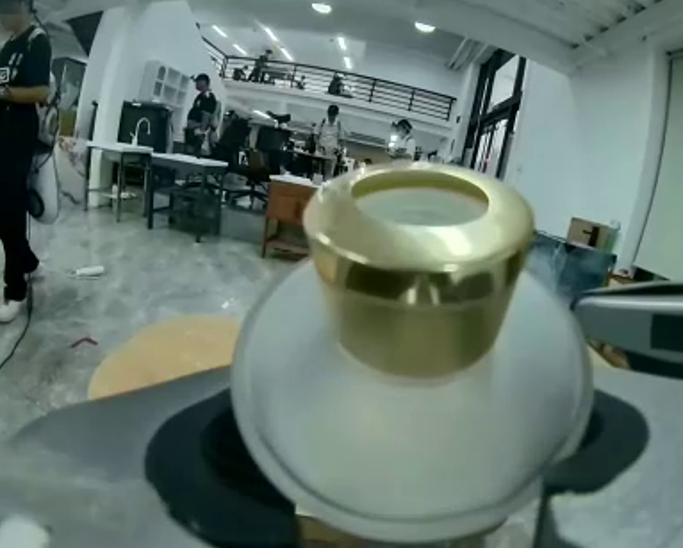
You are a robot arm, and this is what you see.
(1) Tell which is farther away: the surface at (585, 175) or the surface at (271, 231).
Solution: surface at (271, 231)
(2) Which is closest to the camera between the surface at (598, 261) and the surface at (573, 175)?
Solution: surface at (598, 261)
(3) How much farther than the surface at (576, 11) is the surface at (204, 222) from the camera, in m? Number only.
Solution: 1.82
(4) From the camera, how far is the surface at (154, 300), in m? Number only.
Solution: 1.58
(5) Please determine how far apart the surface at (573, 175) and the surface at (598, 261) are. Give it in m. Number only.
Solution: 1.05
